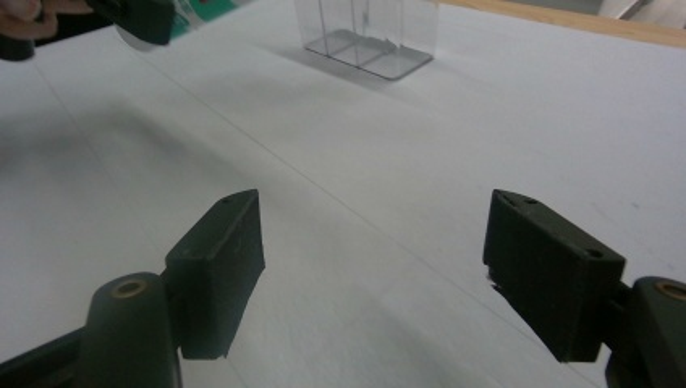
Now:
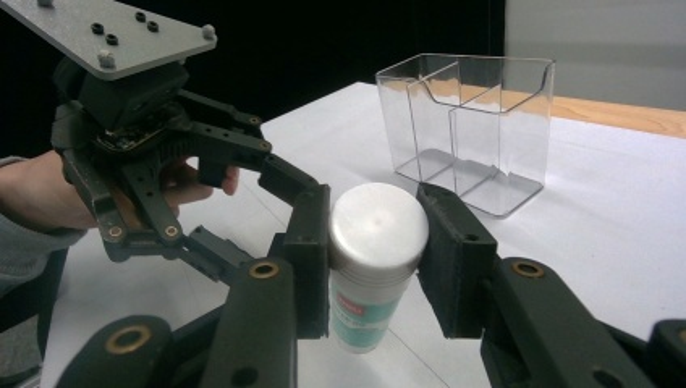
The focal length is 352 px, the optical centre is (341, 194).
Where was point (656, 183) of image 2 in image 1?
[522, 55]
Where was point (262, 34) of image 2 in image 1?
out of view
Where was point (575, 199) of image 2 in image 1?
[458, 67]
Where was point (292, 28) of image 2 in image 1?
out of view
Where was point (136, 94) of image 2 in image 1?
out of view
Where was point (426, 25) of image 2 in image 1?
out of view
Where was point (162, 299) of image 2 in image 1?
[56, 161]
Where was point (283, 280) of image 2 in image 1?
on the gripper
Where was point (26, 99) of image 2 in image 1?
out of view
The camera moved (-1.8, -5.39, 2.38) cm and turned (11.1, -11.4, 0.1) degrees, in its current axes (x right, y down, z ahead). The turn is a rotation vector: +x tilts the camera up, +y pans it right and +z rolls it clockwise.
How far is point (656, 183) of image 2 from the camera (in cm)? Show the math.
Match in image 1: (522, 55)
Lens distortion: small
With the camera's turn undone = (522, 55) rotated by (-11.1, 11.4, -0.1) degrees = (607, 116)
Shift in y = 116 - 183 = -67 px
Pixels from centre = 116 - 194 = -78 px
Depth = (focal length * move down - pixels from centre * move ahead) / shift = (352 * (-5.39) - (-78) * 2.38) / (-67) = (-1897.28 - (-185.64)) / (-67) = -1711.64 / (-67) = 25.5 cm
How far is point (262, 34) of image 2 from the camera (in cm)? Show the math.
Match in image 1: out of view, so can't triangulate
Depth by eye ≈ 103.2 cm
